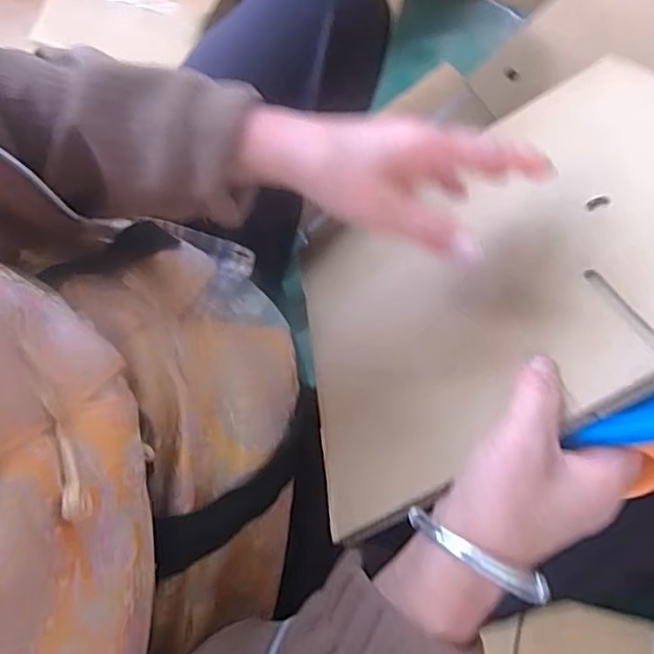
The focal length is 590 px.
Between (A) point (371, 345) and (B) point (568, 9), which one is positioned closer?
(A) point (371, 345)

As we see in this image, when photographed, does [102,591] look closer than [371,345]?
Yes

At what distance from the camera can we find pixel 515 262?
394 millimetres

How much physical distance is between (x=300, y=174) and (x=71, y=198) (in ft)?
0.467

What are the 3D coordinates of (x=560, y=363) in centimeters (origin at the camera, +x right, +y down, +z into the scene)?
(12.8, 1.5, 32.8)

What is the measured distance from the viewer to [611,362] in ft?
1.021

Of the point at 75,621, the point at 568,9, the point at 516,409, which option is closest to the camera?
the point at 75,621

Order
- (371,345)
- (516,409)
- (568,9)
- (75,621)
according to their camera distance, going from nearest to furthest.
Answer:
(75,621), (516,409), (371,345), (568,9)

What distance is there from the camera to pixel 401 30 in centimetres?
94.1

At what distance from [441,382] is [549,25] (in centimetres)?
53.5

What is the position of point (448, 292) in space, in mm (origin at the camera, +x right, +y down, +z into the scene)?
(86, -30, 415)

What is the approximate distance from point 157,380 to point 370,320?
16.7cm

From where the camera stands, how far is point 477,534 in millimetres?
289

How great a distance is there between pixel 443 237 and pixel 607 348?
104mm

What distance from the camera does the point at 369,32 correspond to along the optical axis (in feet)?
1.798

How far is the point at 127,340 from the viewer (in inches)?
13.47

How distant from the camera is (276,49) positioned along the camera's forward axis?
0.558 metres

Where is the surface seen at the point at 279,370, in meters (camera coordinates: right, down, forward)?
(-0.033, 0.024, 0.428)

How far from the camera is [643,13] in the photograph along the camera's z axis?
1.958 feet

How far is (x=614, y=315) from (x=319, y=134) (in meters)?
0.192

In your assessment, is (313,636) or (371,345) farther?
(371,345)

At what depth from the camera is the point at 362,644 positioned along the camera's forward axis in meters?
0.300

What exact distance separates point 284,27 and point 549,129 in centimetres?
27.7
